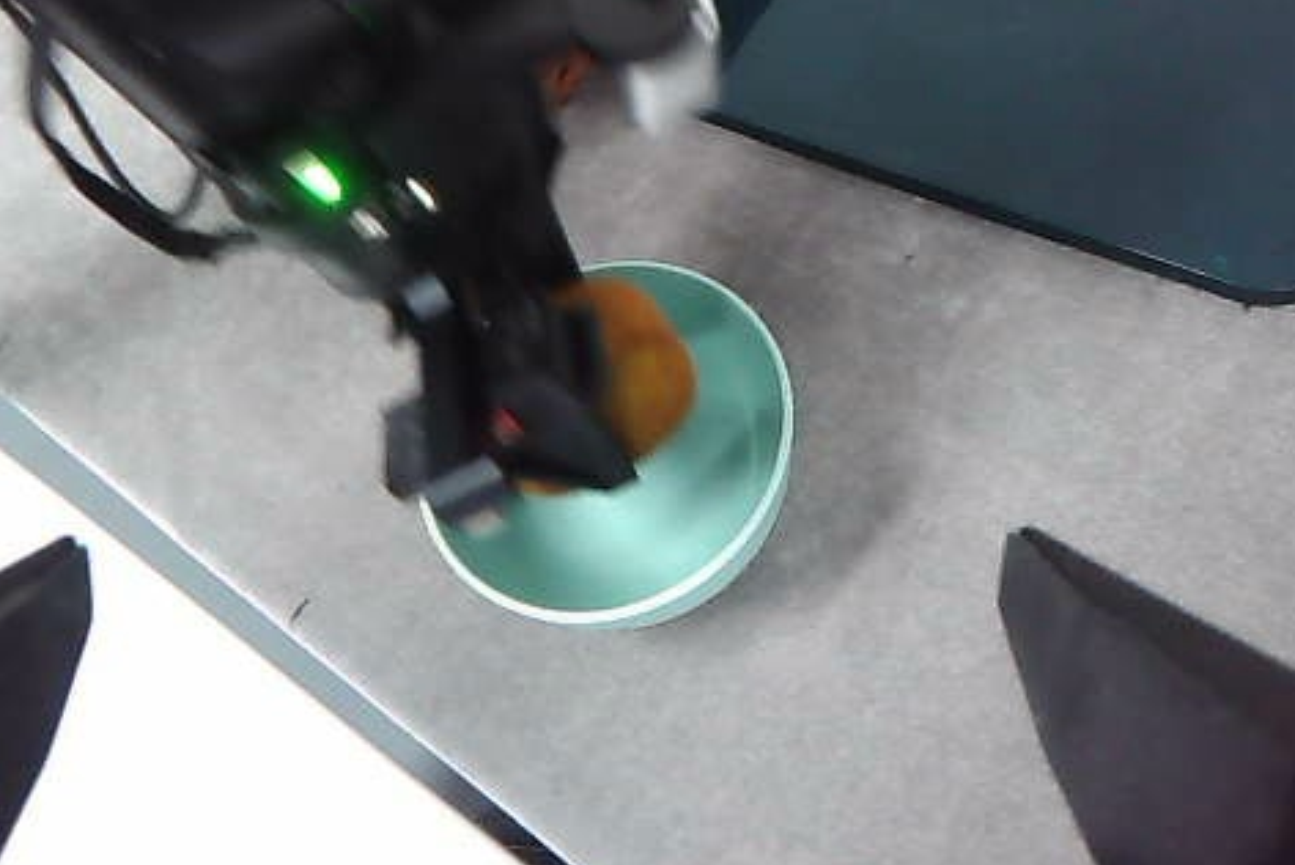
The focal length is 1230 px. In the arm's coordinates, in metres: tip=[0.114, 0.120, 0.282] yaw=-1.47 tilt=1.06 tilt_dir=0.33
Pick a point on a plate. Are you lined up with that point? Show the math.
Plate: pixel (1046, 45)
Going straight down, the gripper lands: below the picture
Gap right in the picture ≈ 0.096 m
Gap up in the picture ≈ 0.293 m
Picture right, in the arm's axes = (cos(yaw), sin(yaw)) = (cos(-1.47), sin(-1.47)) = (0.101, -0.995)
Picture up, in the arm's axes = (-sin(yaw), cos(yaw)) = (0.995, 0.101)
Move = gap right · picture right + gap up · picture up = 0.096 · (0.101, -0.995) + 0.293 · (0.995, 0.101) = (0.301, -0.066) m
New position = tip + move = (0.114, 0.120) + (0.301, -0.066) = (0.415, 0.054) m
Length of the move = √(0.301² + (-0.066)²) = 0.308 m
Lined up (within 0.02 m)? 0.308 ≥ 0.02, so no
